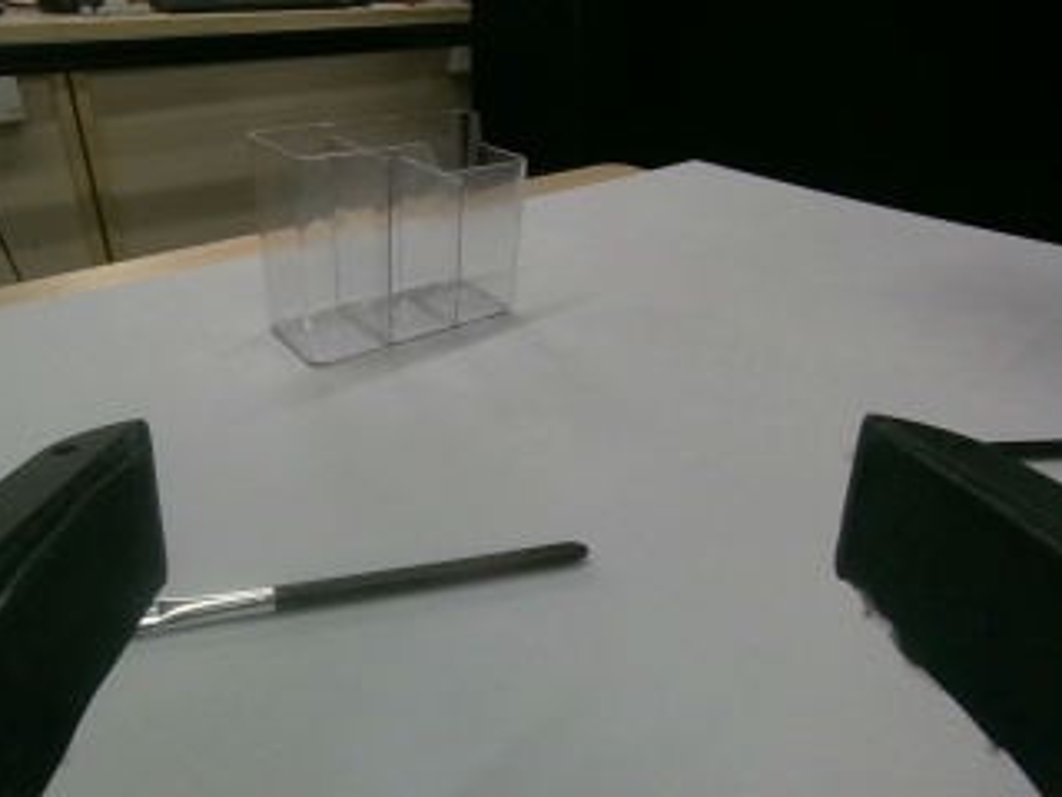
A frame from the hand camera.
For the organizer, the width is 13.2 centimeters.
